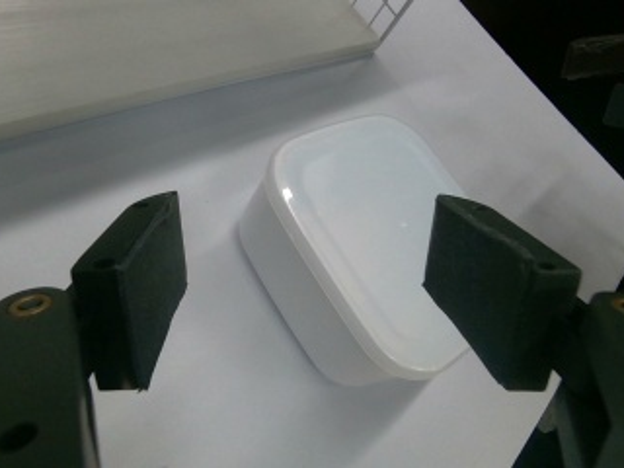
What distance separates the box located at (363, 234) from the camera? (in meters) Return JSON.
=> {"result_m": 0.194}
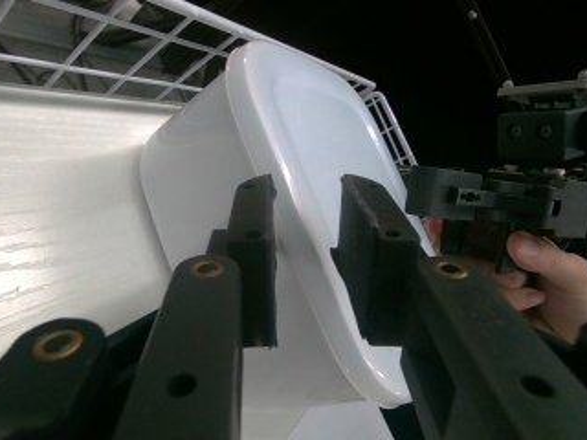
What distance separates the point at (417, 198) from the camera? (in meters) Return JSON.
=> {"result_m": 0.188}
